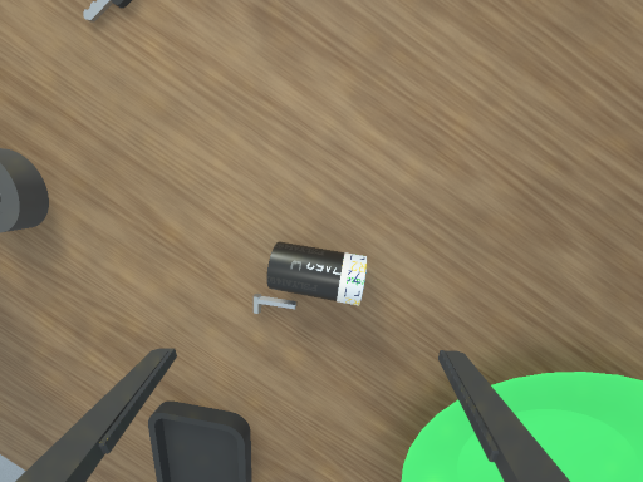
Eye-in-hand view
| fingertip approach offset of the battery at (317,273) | 6.0 cm. |
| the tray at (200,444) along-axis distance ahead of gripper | 7.8 cm. |
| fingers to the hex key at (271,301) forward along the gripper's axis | 8.6 cm. |
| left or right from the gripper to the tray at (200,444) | Left. |
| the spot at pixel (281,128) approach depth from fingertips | 10.6 cm. |
